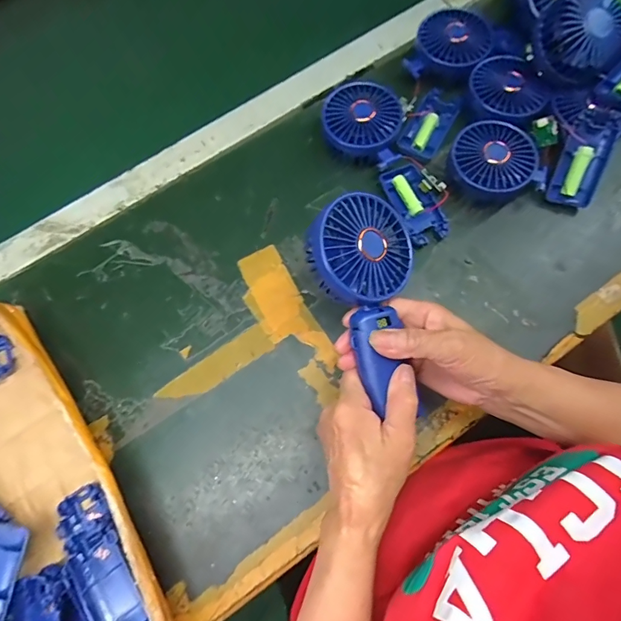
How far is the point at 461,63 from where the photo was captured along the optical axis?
1.534 feet

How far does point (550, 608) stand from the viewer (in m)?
0.209

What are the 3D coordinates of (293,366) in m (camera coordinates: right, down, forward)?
(-0.017, 0.056, 0.415)

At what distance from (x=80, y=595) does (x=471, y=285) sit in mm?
448

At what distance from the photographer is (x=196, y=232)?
457 mm

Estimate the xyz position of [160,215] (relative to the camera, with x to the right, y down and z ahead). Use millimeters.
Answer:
(-168, -106, 463)

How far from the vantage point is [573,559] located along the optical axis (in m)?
0.223

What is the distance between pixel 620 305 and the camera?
0.422 meters

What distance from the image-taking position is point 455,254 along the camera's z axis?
446 mm

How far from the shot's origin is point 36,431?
394 mm

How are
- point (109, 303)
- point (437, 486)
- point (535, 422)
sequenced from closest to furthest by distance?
point (535, 422)
point (437, 486)
point (109, 303)

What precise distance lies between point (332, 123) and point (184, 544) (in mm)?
437

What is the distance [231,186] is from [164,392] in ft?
0.787

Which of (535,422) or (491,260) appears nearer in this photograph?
(535,422)

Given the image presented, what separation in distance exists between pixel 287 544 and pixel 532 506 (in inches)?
8.53

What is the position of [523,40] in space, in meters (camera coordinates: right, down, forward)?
(0.238, -0.302, 0.465)

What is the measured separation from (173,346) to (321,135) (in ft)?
0.966

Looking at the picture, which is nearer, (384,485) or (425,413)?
(384,485)

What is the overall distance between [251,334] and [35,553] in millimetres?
265

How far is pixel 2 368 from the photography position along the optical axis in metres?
0.397

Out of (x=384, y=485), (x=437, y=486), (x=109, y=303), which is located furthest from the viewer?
(x=109, y=303)

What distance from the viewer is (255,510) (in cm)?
37.6

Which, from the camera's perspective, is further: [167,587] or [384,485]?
[167,587]
